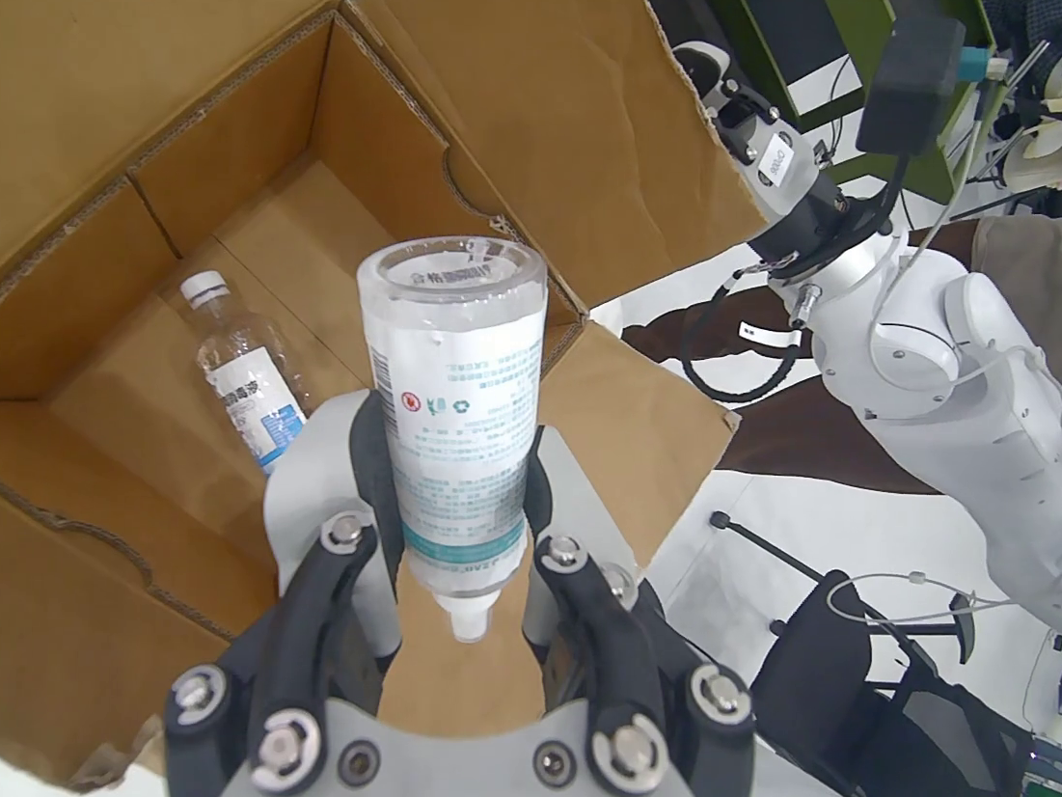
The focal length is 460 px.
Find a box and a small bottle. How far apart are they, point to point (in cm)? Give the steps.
Box: pixel (95, 117), depth ≈ 18.8 cm
Small bottle: pixel (241, 354), depth ≈ 31.8 cm
Difference in the image plane ≈ 8.2 cm
Depth difference = 31.8 − 18.8 = 13.0 cm
Straight-line distance = √(difference in the image plane² + depth difference²) = √(8.2² + 13.0²) = 15.4 cm
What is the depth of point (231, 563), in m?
0.35
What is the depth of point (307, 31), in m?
0.23
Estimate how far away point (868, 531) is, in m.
1.91
